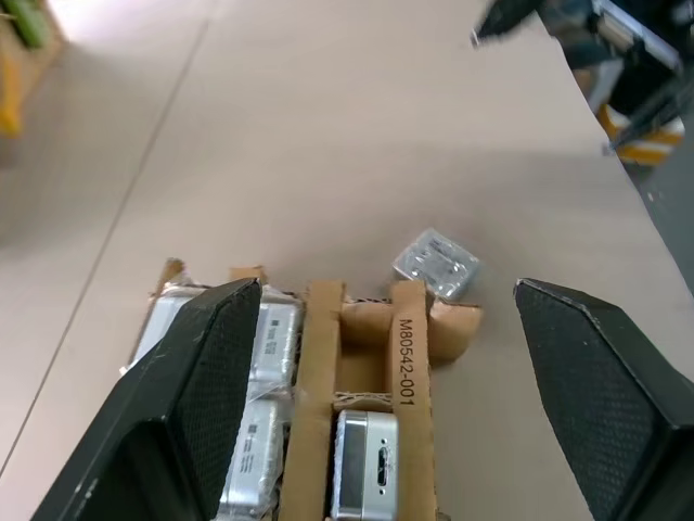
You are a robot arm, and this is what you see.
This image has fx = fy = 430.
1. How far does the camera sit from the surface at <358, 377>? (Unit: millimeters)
234 mm
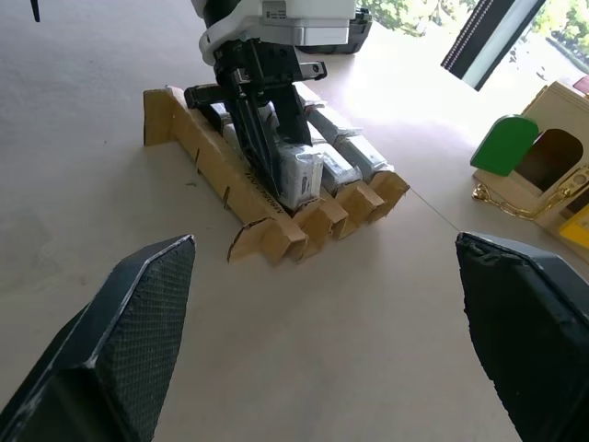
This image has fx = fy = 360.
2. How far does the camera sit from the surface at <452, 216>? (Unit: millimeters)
370 mm
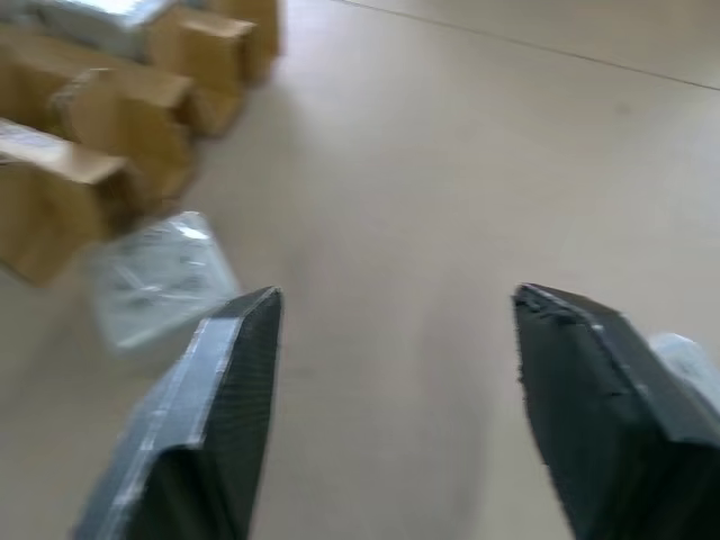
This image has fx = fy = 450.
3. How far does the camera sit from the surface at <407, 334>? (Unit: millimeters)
148 mm
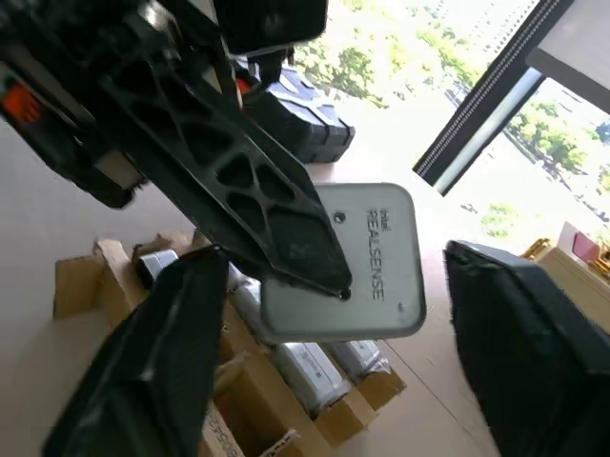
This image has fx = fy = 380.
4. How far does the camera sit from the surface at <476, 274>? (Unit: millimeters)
81 mm
